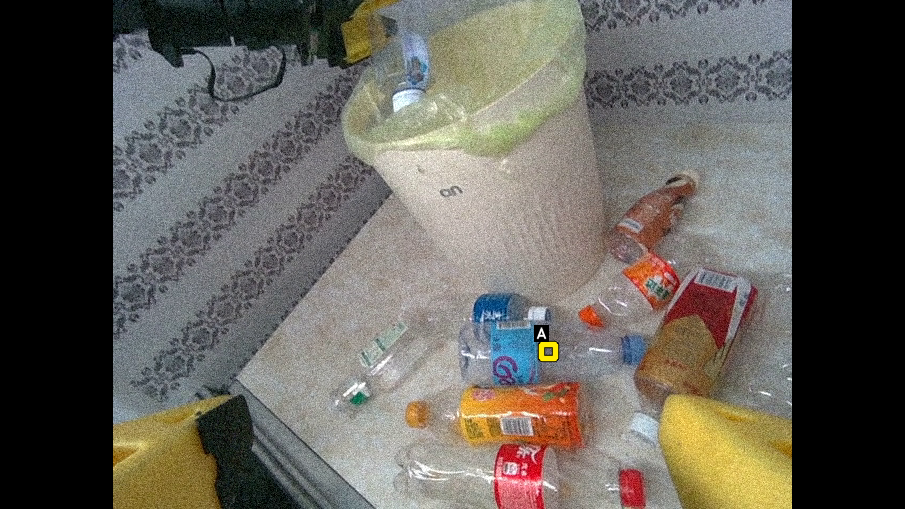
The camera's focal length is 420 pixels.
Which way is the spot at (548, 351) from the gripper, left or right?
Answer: right
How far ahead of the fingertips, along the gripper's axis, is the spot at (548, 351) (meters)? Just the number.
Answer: 0.294
